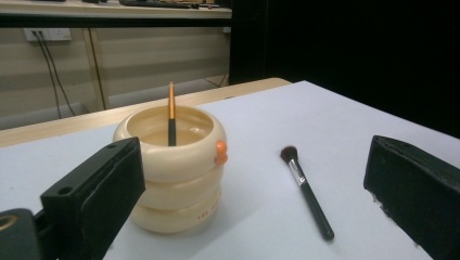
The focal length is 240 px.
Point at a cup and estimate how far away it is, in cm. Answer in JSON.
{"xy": [178, 203], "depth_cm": 20.6}
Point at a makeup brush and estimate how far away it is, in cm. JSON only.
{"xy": [288, 154], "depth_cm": 34.2}
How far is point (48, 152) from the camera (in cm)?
31.3
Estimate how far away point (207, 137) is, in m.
0.202
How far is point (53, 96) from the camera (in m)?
1.232
